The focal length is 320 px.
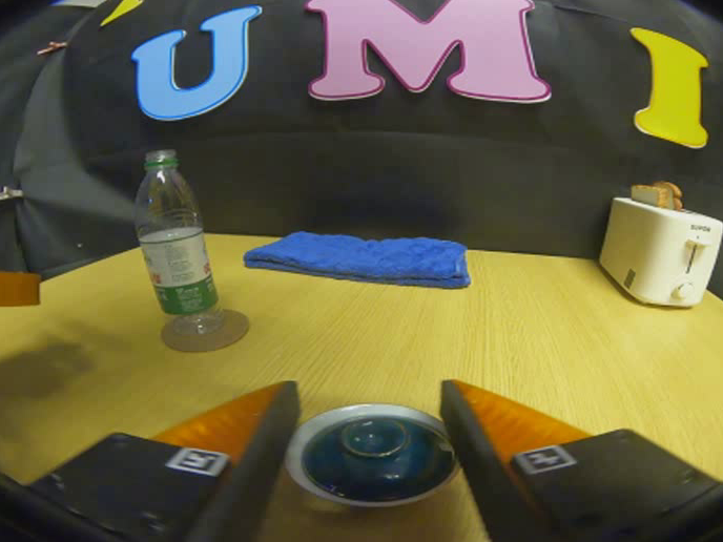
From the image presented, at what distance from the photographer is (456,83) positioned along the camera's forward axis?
13.67 inches

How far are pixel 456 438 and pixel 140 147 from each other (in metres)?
0.81

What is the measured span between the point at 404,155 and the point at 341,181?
0.377 feet

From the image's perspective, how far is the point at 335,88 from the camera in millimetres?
398

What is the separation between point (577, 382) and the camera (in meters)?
0.20

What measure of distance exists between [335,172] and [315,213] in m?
0.10

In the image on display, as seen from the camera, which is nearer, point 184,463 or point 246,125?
point 184,463

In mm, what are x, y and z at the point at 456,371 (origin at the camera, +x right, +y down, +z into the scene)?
(76, 91, 237)

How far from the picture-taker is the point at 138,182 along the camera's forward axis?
589 millimetres

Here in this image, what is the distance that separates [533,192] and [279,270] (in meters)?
0.41

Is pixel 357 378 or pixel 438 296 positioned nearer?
pixel 357 378

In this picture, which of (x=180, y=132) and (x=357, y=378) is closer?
(x=357, y=378)

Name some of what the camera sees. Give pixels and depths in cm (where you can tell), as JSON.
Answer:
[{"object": "toaster", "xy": [661, 250]}, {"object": "teacup lid", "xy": [372, 453]}, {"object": "folded towel", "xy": [358, 258], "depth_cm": 45.4}]

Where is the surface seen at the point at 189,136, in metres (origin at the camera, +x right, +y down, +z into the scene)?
(-0.336, -0.303, 0.492)

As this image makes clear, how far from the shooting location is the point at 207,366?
0.24 m

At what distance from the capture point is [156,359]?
0.24 meters

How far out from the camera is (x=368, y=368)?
0.25 meters

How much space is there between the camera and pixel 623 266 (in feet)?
1.04
